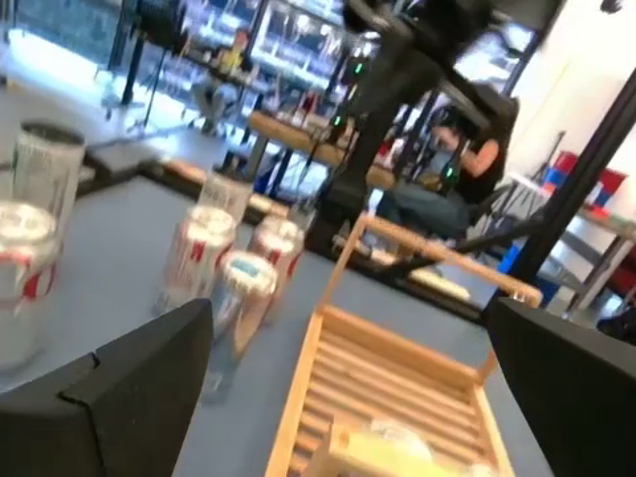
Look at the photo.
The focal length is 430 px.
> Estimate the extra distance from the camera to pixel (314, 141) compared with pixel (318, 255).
114.5 centimeters
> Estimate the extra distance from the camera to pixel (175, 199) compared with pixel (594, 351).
71.6 centimeters
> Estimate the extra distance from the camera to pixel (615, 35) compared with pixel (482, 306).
252.3 centimeters
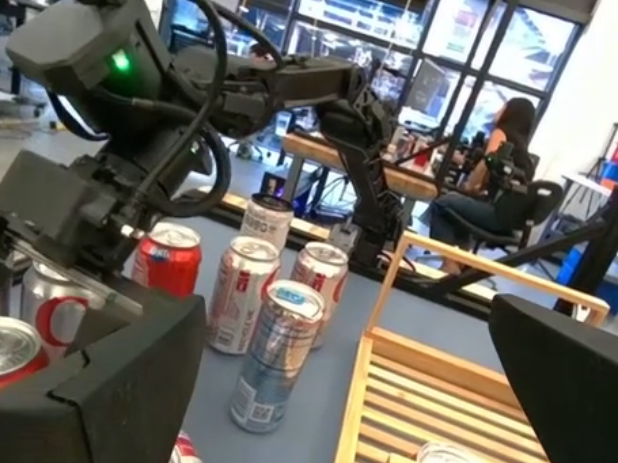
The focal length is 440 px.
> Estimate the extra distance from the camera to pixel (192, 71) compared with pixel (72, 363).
23.0 centimeters
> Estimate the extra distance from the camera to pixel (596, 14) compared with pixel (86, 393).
356.6 centimeters
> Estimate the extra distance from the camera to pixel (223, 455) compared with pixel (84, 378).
29.9 centimeters
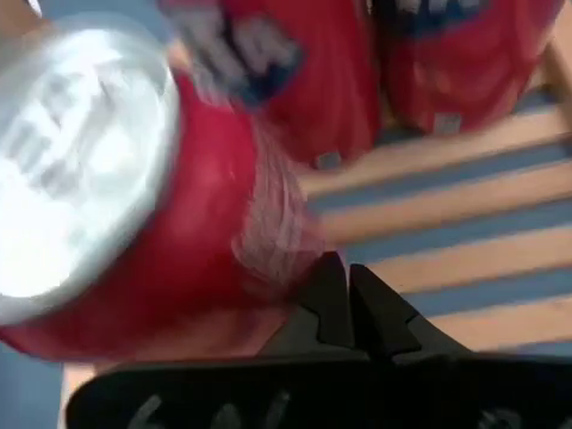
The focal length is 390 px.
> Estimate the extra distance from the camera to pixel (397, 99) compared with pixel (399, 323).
9.1 centimeters
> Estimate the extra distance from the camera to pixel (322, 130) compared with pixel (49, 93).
6.1 centimeters
